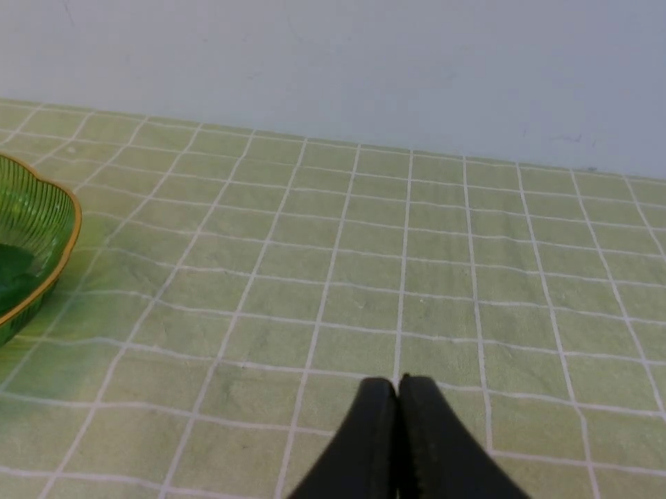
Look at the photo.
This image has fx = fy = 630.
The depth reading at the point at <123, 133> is 53.7 cm.
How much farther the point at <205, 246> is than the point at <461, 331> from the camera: 5.9 cm.
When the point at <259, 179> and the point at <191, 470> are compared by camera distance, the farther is the point at <259, 179>.
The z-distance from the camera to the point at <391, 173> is 50.1 cm.
